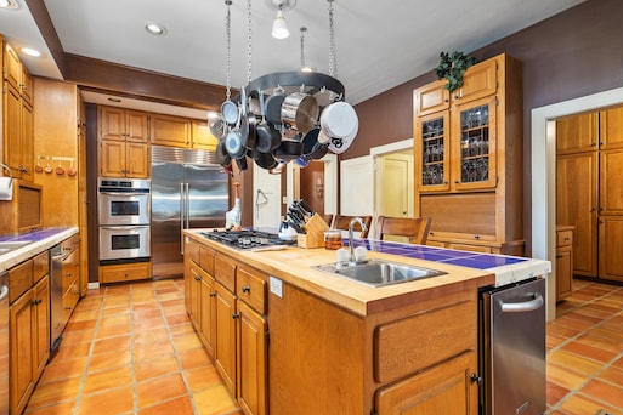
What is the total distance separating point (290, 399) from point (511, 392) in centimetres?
83

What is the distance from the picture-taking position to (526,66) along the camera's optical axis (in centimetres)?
300

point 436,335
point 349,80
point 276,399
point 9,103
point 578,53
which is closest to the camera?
point 436,335

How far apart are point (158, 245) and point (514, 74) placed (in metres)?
4.64

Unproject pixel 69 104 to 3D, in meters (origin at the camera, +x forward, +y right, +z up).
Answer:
(3.09, -2.67, 1.13)

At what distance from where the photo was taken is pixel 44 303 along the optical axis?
1796mm

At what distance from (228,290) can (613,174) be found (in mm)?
5415

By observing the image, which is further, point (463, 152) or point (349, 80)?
point (349, 80)

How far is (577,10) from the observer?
2.69 metres

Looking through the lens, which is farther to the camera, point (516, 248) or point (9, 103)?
point (516, 248)

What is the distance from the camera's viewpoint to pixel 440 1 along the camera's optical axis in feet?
8.31

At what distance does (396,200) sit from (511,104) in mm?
2489

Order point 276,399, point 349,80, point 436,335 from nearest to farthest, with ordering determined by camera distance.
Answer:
point 436,335 → point 276,399 → point 349,80

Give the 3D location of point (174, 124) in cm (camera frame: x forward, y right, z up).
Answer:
(429, -205, 123)

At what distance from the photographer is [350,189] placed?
16.8 ft

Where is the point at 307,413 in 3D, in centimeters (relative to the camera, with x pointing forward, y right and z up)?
(102, -2, -71)

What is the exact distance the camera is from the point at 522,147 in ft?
9.89

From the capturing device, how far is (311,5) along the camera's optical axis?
2.47 metres

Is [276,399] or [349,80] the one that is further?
[349,80]

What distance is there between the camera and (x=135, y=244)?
4000 mm

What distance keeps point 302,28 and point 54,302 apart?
305 cm

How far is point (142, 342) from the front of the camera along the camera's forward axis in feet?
7.74

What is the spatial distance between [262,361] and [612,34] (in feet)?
11.4
